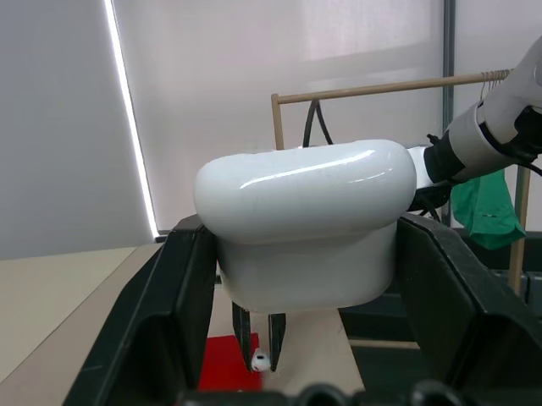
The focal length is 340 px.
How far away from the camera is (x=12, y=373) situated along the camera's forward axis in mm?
370

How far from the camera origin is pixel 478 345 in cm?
6.3

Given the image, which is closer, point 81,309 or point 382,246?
point 382,246

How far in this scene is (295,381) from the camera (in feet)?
1.010

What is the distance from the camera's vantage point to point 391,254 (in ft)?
0.300

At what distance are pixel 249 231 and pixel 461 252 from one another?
4.6cm

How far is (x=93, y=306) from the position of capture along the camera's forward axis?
50.2cm

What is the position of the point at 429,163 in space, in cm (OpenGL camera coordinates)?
(17.1, 4.5, -35.8)

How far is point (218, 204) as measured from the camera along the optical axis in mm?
76

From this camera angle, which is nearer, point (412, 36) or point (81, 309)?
point (81, 309)

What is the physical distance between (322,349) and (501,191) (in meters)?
0.626

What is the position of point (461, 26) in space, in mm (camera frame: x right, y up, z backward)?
(525, 496, -908)

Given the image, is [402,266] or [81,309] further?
[81,309]

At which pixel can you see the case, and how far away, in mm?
(303, 223), 77 mm

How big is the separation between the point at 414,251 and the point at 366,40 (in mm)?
1025

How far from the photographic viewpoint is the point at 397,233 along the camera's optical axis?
92 mm

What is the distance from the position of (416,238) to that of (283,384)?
27.5 cm

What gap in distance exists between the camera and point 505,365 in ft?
0.206
